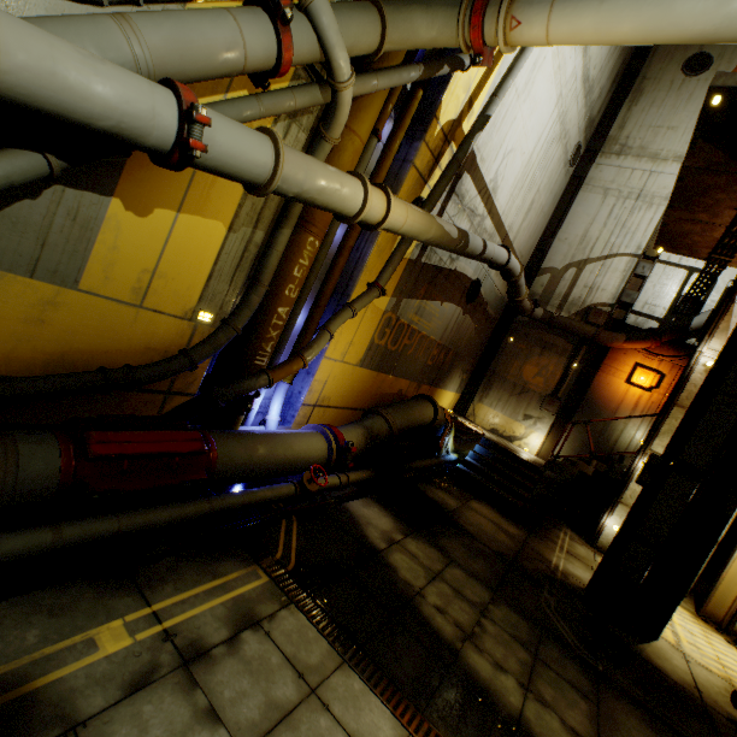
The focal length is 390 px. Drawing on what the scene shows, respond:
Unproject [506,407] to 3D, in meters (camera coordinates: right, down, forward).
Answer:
(5.31, 1.50, 14.94)

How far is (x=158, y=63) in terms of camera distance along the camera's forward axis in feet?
10.1

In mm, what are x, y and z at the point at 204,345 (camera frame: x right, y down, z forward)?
(-2203, -318, 5128)

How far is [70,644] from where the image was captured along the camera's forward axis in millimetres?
2720

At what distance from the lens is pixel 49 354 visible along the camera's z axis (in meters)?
3.99

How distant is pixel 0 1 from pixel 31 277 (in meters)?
2.08

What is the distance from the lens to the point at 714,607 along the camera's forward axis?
9458 millimetres

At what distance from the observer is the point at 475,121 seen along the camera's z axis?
761 centimetres

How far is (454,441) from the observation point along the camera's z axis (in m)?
13.4

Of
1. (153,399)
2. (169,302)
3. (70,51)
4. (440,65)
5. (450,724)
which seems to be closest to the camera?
(70,51)

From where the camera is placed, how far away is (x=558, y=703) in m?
4.41

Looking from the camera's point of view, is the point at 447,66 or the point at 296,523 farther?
the point at 447,66

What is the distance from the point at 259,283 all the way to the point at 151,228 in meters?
1.48

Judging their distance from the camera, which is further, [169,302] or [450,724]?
[169,302]

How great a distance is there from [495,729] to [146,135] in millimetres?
5958

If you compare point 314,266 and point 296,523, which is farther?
point 314,266

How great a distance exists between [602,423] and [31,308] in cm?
1505

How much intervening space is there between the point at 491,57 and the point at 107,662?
7220mm

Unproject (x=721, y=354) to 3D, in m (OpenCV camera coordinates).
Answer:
(6.35, -0.25, 7.00)

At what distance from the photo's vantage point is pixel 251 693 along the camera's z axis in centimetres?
298

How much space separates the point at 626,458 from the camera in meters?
11.2

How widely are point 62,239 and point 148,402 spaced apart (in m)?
2.24

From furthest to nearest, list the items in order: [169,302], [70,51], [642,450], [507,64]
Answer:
[642,450] > [507,64] > [169,302] > [70,51]
